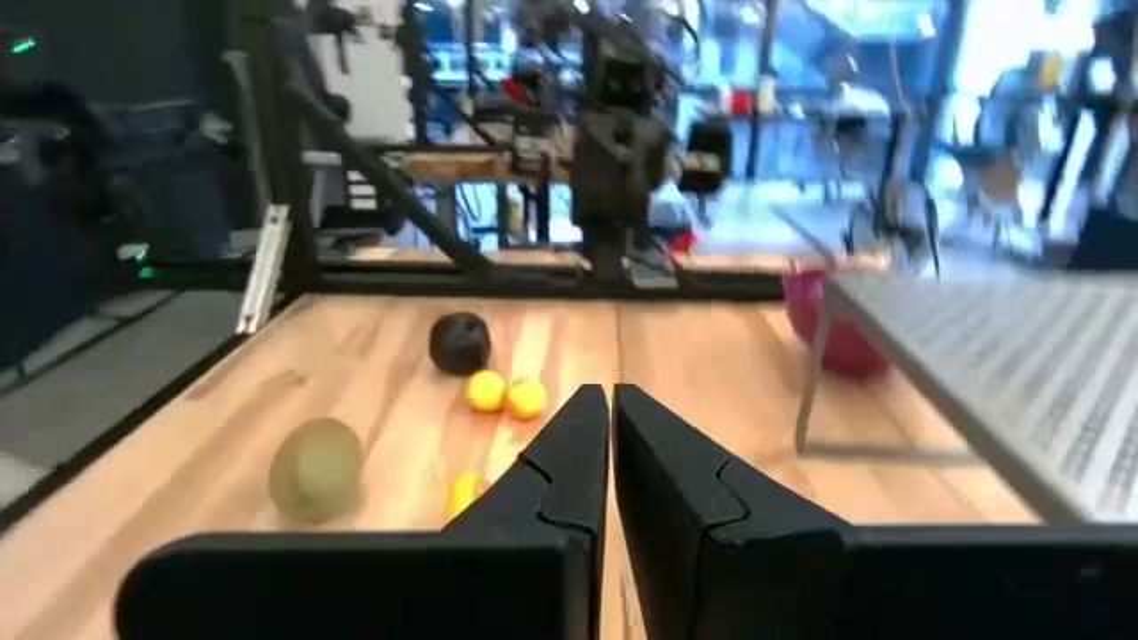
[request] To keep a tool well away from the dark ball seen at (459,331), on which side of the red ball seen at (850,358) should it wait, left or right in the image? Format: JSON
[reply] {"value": "right"}
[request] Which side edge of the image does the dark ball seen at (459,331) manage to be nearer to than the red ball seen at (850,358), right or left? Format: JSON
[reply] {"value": "left"}
